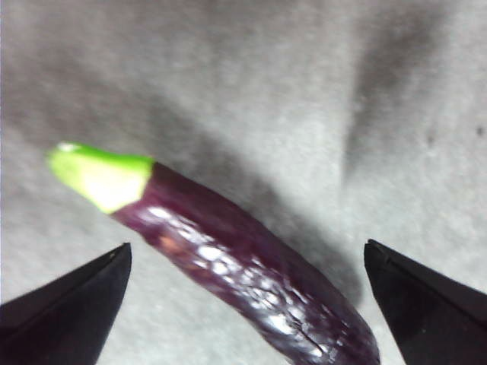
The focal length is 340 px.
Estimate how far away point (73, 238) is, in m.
0.153
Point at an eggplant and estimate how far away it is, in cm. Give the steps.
Location: (243, 274)
Edges: (196, 282), (249, 215)
Size in pixels = √((249 − 196)² + (282 − 215)²) = 85 px
Real size ≈ 3.3 cm
Depth = focal length × real size / size in pixels = 340 × 3.3 / 85 = 13.2 cm
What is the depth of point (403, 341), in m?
0.107
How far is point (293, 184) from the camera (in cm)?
16.0
